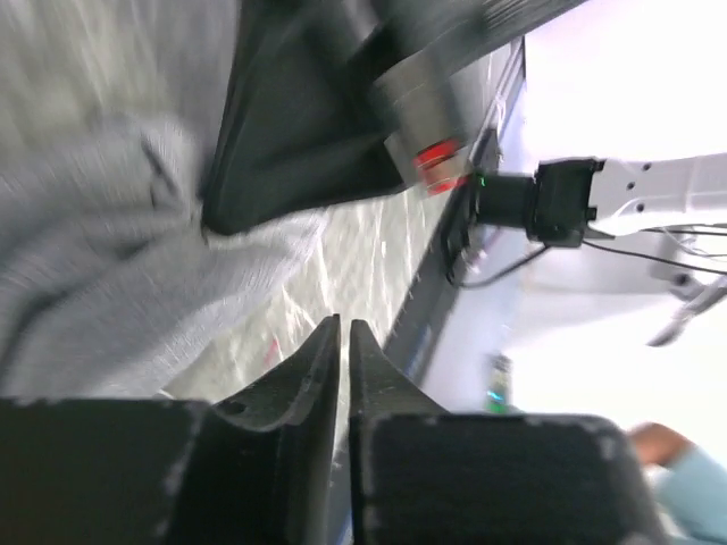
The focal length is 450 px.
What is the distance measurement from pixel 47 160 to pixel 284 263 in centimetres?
10.1

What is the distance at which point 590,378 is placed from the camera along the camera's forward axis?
3.663ft

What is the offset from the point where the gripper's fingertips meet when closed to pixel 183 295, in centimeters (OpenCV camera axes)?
(-5.8, -1.0, 1.0)

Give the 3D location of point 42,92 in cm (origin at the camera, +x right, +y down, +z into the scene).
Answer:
(-9.2, -5.3, 12.6)

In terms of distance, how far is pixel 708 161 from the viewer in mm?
347

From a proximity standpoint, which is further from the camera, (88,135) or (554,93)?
(554,93)

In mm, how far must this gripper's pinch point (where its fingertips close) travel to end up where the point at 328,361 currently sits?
44

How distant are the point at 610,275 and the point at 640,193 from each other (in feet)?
2.448

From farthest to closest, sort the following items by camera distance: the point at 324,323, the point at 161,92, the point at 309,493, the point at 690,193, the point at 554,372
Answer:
the point at 554,372 > the point at 690,193 > the point at 161,92 > the point at 324,323 > the point at 309,493

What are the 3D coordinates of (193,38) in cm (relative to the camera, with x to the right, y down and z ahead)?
(-6.4, -9.0, 16.7)

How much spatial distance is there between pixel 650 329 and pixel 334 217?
3.448 feet

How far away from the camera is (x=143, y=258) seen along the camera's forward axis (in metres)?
0.152

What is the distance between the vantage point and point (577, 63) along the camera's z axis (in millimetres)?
638

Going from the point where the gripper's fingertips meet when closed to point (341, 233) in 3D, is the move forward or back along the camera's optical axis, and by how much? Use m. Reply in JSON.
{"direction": "forward", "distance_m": 0.136}

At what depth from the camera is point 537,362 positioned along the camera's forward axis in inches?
47.17

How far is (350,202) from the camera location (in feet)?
0.523

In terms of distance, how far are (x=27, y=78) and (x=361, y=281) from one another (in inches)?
8.90

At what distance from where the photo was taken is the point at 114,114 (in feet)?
0.477

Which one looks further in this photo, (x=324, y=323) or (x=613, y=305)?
(x=613, y=305)

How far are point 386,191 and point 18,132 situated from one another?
11.0 centimetres

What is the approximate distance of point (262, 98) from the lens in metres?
0.127

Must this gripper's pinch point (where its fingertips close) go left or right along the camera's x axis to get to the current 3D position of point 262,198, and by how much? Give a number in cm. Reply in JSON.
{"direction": "left", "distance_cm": 3.0}

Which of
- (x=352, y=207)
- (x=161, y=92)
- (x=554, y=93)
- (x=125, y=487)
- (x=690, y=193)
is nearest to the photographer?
(x=125, y=487)

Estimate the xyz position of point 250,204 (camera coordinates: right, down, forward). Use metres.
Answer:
(-0.040, -0.025, 0.161)

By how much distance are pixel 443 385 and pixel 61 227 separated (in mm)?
491

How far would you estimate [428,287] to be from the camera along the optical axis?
446 mm
